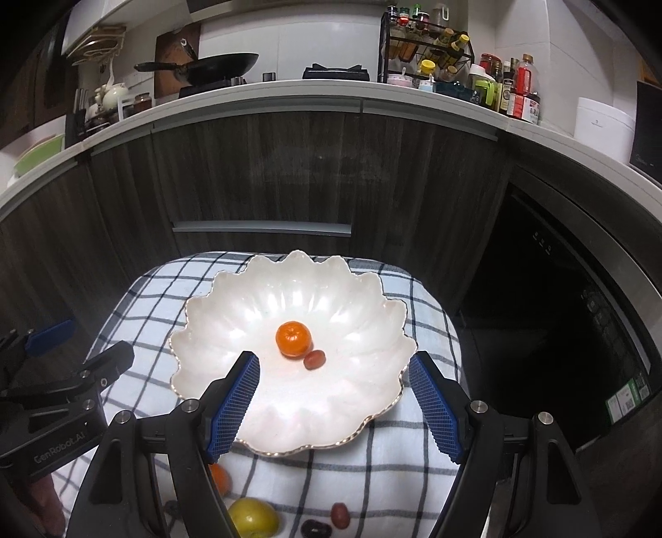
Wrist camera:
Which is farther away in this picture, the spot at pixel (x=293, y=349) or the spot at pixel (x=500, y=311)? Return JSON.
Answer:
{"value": "spot at pixel (x=500, y=311)"}
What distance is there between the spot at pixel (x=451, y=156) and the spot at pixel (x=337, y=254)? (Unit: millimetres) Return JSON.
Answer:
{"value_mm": 427}
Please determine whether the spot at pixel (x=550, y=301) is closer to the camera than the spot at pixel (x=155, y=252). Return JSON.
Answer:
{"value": true}
